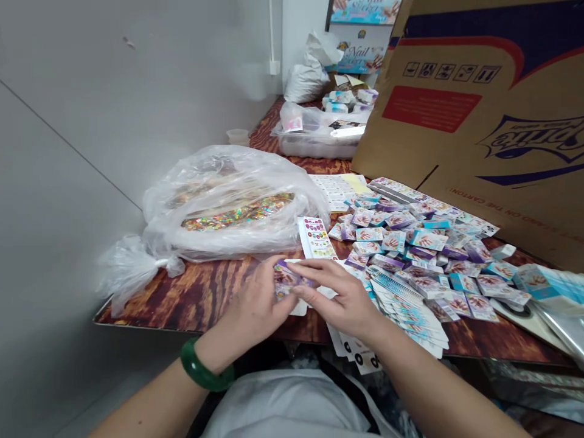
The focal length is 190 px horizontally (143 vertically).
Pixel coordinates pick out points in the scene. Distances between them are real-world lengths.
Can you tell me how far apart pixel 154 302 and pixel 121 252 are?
141mm

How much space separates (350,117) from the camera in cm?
87.5

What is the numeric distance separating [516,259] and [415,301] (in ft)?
1.194

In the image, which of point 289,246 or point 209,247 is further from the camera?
point 289,246

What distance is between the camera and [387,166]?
64.5cm

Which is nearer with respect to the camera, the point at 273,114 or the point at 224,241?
the point at 224,241

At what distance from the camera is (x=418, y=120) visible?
19.73 inches

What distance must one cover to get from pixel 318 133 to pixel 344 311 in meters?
0.827

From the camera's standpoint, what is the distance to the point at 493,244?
0.506 meters

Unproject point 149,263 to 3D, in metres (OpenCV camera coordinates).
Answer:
(-0.285, 0.119, 0.381)

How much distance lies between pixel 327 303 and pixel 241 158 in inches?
16.91

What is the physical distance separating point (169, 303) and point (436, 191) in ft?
2.524

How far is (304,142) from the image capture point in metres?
0.801

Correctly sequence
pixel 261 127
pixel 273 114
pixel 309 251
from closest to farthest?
pixel 309 251 < pixel 261 127 < pixel 273 114

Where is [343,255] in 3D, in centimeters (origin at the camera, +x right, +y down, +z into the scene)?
(12.4, 11.7, 46.5)

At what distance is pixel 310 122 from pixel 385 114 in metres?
0.372

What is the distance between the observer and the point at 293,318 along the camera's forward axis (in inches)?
13.52

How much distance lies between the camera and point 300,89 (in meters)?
1.581

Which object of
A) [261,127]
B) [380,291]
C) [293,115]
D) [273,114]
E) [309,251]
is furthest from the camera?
[273,114]

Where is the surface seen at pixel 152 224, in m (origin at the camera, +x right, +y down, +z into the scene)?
(-0.299, 0.015, 0.411)

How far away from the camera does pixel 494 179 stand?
45.7 cm

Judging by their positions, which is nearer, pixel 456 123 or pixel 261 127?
pixel 456 123

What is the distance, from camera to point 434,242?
15.36 inches
